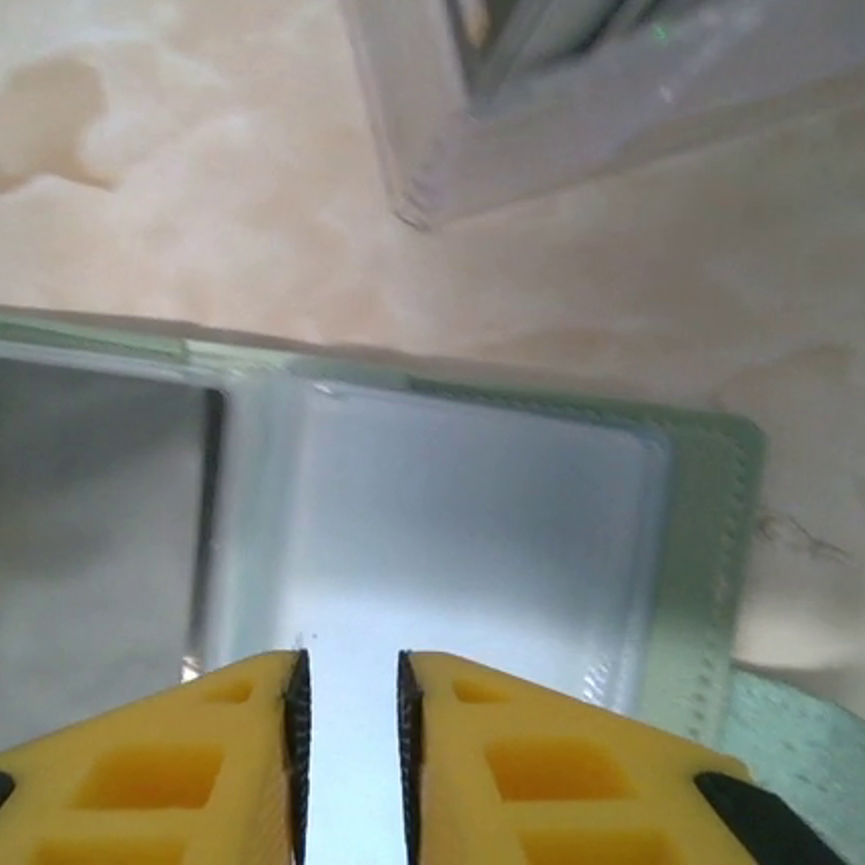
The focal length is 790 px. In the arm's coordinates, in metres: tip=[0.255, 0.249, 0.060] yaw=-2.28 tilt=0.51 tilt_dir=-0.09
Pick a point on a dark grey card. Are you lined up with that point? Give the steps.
Dark grey card: pixel (91, 544)
Where the gripper would land: (443, 574)
Gap right in the image ≈ -0.074 m
Gap up in the image ≈ 0.001 m
Image right, in the arm's axes = (cos(yaw), sin(yaw)) = (cos(-2.28), sin(-2.28)) = (-0.651, -0.759)
Image up, in the arm's axes = (-sin(yaw), cos(yaw)) = (0.759, -0.651)
Move = gap right × image right + gap up × image up = -0.074 × (-0.651, -0.759) + 0.001 × (0.759, -0.651) = (0.049, 0.056) m
Target = tip + move = (0.255, 0.249) + (0.049, 0.056) = (0.304, 0.305) m
Length of the move = √(0.049² + 0.056²) = 0.074 m
Lined up (within 0.02 m)? 0.074 ≥ 0.02, so no
